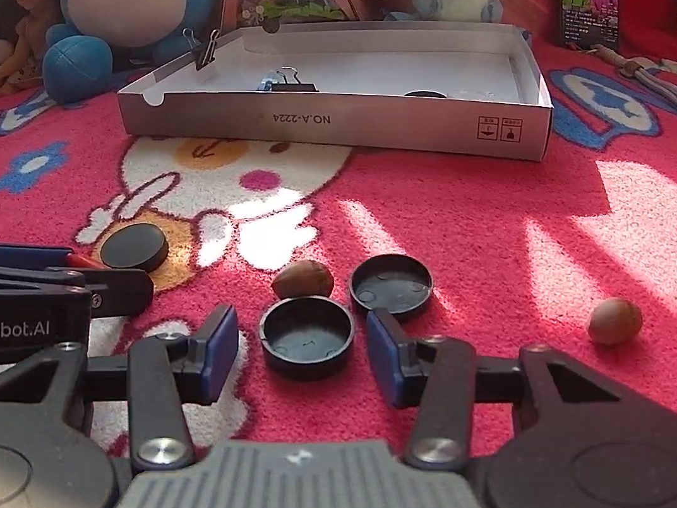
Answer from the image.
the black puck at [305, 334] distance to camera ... 16.4 centimeters
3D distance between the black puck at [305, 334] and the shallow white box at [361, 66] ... 31.9 centimeters
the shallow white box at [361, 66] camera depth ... 42.6 centimeters
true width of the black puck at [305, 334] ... 3.2 centimeters
